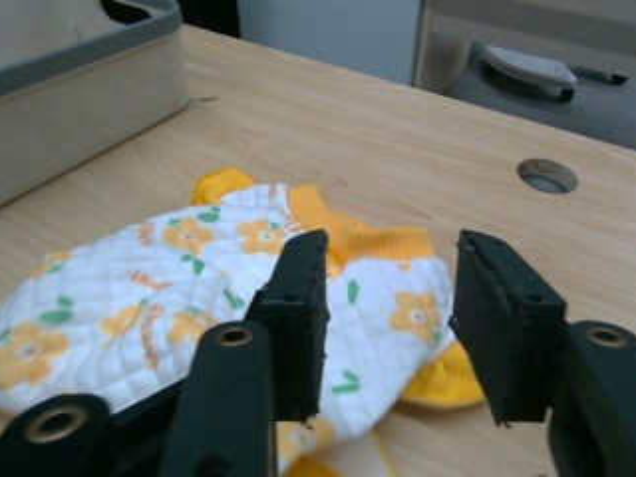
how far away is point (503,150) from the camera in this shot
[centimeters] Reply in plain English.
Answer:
The depth of point (503,150) is 37 centimeters.
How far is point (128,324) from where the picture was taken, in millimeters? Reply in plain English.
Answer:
The range from the camera to point (128,324) is 210 millimeters.
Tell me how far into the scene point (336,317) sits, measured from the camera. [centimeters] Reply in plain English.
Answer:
Looking through the camera, point (336,317) is about 22 centimeters away.
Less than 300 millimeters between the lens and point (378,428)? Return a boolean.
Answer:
True
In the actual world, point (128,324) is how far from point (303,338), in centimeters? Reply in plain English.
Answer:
Point (128,324) and point (303,338) sit about 16 centimeters from each other.
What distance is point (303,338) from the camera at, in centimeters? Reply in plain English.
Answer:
The z-distance from the camera to point (303,338) is 7 centimeters.
